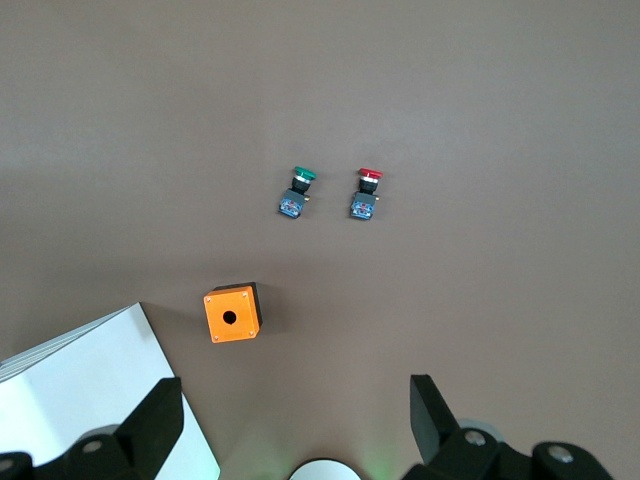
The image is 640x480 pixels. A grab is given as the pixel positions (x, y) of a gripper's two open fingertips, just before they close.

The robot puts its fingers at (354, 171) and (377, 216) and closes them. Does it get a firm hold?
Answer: Yes

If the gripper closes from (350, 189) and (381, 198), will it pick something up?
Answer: Yes

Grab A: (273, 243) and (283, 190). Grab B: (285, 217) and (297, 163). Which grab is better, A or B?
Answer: B

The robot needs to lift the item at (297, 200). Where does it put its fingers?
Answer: [[283, 185], [313, 199]]

